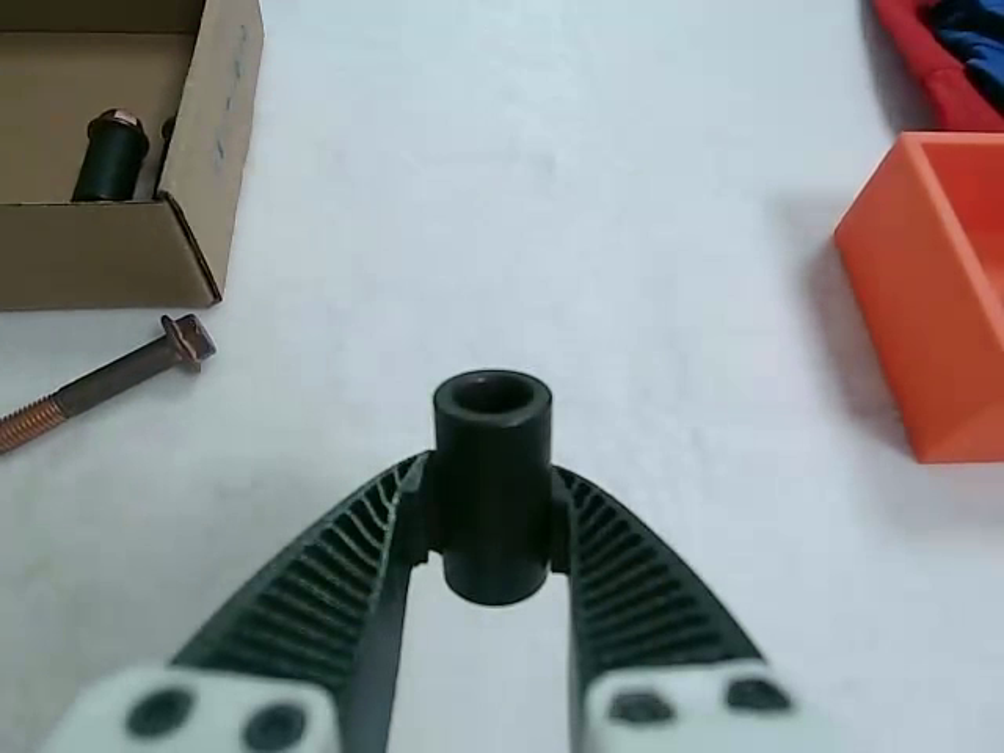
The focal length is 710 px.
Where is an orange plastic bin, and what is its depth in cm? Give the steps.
Position in the image: (924, 298)
Opposite edges: (919, 132), (919, 461)
Apparent size = 461 - 132 = 329 px
Physical size ≈ 11.3 cm
Depth = focal length · physical size / apparent size = 710 · 11.3 / 329 = 24.4 cm
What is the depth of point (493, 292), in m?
0.260
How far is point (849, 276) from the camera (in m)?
0.274
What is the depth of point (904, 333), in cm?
24.4
